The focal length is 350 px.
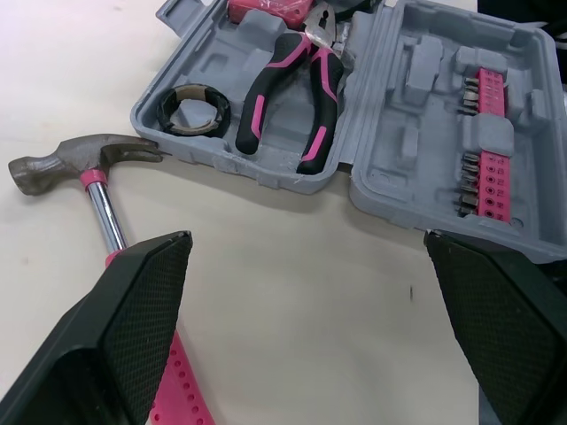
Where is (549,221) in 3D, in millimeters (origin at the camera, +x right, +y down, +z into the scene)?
(144, 4, 182)

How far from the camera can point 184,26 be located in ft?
0.774

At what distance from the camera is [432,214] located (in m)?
0.172

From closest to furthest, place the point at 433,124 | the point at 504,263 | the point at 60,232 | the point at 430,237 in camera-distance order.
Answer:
the point at 504,263, the point at 430,237, the point at 60,232, the point at 433,124

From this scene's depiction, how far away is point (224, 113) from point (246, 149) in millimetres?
30

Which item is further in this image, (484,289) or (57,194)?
(57,194)

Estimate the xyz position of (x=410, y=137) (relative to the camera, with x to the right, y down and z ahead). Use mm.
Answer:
(78, -46, 207)

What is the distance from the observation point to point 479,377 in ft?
0.246

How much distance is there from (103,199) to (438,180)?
18.2cm

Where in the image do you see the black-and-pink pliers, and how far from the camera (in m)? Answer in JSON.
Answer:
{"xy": [268, 94], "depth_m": 0.210}

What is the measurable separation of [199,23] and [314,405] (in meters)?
0.241

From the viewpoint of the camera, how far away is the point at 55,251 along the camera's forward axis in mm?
171

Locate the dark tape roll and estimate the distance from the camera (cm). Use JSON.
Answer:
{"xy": [166, 112], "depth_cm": 20.6}

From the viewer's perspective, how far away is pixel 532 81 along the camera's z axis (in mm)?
241

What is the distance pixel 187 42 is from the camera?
229mm

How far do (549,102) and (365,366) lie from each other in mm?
212

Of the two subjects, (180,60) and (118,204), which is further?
(180,60)

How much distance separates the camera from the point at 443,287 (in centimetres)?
9.2

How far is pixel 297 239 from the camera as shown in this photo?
0.179 metres
